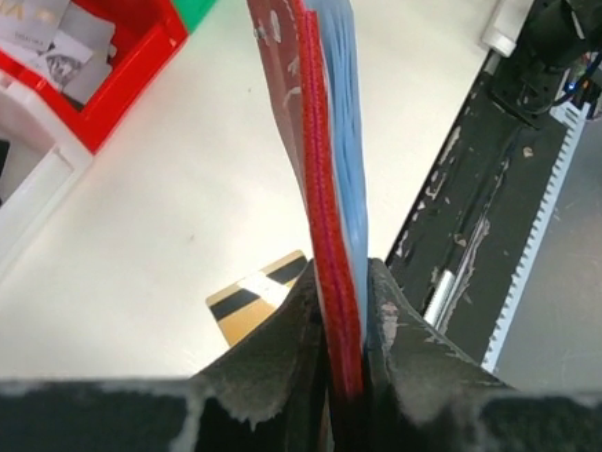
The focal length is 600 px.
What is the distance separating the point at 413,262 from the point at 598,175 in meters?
0.254

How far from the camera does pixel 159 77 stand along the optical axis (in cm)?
47.0

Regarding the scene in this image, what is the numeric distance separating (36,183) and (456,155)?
0.353 meters

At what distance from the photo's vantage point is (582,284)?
1.845 feet

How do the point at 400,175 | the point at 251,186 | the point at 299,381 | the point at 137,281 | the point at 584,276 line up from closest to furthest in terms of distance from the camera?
the point at 299,381 < the point at 137,281 < the point at 251,186 < the point at 400,175 < the point at 584,276

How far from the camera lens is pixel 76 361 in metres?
0.409

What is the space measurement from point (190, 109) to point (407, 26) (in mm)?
234

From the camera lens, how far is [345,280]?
0.300ft

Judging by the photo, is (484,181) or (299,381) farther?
(484,181)

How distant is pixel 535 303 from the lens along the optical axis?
538 millimetres

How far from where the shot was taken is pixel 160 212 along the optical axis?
44.8 centimetres

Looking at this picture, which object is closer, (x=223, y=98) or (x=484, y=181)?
(x=223, y=98)

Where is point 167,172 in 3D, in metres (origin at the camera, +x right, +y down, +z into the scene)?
(-0.099, -0.040, 0.456)

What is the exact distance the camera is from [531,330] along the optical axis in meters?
0.530

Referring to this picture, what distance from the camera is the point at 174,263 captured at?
1.453 feet

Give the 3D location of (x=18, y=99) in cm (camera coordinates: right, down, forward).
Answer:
(-16.5, -7.4, 36.0)

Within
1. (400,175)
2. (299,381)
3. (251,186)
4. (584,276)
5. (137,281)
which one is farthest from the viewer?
(584,276)

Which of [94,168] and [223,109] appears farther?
[223,109]

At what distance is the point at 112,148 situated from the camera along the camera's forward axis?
447mm

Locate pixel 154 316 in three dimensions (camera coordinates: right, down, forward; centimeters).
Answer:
(-10.1, 6.3, 43.1)

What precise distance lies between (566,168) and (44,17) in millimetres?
492

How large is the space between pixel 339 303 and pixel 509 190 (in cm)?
50.6

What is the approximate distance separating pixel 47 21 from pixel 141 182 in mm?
131
